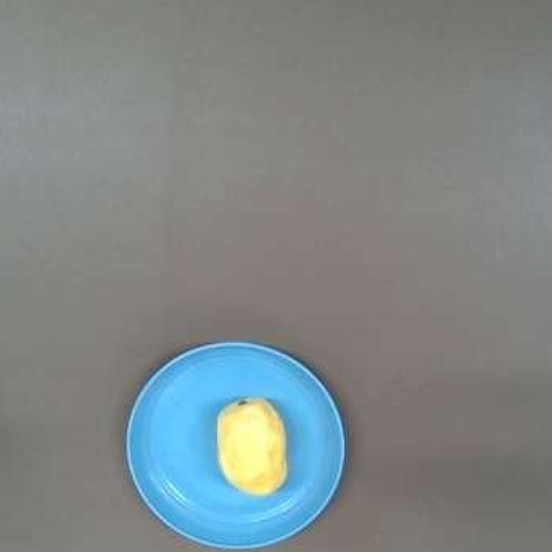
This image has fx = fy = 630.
- estimated width of the potato @ (250, 446): 59 millimeters
- the potato @ (250, 446) measured length: 87 millimeters
- real distance the plate @ (164, 449) to the potato @ (250, 446): 95 millimeters
